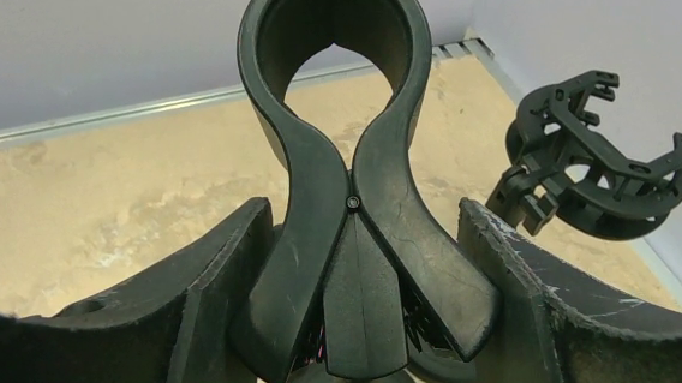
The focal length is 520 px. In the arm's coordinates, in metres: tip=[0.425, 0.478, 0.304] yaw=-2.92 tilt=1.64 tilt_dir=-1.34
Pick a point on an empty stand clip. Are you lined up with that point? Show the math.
Empty stand clip: at (328, 34)
Where the gripper would land if it went straight down: (365, 239)
Error right in the picture ≈ -0.016 m
Error up in the picture ≈ 0.038 m
Picture right, in the arm's axes = (cos(yaw), sin(yaw)) = (cos(-2.92), sin(-2.92)) = (-0.976, -0.220)
Picture up, in the arm's axes = (-sin(yaw), cos(yaw)) = (0.220, -0.976)
Move = error right * picture right + error up * picture up = -0.016 * (-0.976, -0.220) + 0.038 * (0.220, -0.976) = (0.024, -0.034) m
Target = tip + move = (0.425, 0.478) + (0.024, -0.034) = (0.449, 0.444) m
Distance to move = sqrt(0.024^2 + (-0.034)^2) = 0.042 m
Lined up (within 0.02 m)? 0.042 >= 0.02, so no
